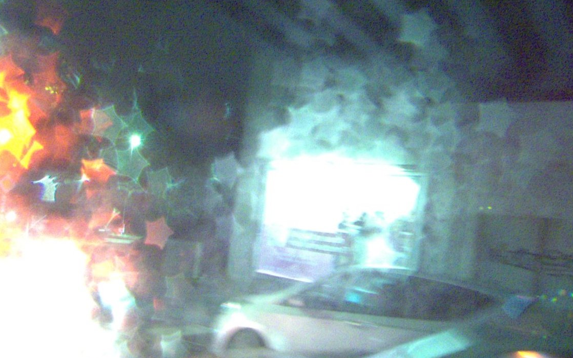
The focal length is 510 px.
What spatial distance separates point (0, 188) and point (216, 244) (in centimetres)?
653

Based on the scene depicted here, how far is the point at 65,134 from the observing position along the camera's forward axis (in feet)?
198

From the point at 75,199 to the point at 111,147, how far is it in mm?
13379

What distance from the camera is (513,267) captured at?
33.3ft

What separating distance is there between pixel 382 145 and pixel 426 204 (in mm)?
1636

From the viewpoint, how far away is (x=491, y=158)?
10686mm

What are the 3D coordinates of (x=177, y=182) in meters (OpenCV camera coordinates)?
(-6.85, 0.20, 31.29)

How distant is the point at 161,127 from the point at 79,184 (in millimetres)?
23318

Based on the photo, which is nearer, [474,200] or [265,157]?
[474,200]

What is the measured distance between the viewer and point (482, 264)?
1039 cm

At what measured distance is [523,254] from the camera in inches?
398

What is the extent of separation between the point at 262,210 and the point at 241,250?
3.80 ft

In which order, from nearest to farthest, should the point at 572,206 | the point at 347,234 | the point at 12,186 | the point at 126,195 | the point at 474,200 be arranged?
the point at 572,206 < the point at 474,200 < the point at 347,234 < the point at 12,186 < the point at 126,195

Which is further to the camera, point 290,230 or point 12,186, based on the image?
point 12,186

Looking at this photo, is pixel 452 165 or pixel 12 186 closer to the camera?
pixel 452 165

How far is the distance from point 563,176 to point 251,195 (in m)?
6.65

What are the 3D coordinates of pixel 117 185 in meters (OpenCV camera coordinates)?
(-23.04, 0.80, 67.47)

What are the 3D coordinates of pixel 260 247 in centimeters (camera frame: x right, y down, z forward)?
(-65, 162, 1234)

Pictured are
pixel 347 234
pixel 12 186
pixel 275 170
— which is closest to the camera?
pixel 347 234

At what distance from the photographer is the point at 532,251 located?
1008 cm

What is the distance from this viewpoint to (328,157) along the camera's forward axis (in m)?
12.1

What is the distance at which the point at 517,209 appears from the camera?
406 inches

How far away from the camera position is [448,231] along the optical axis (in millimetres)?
10775
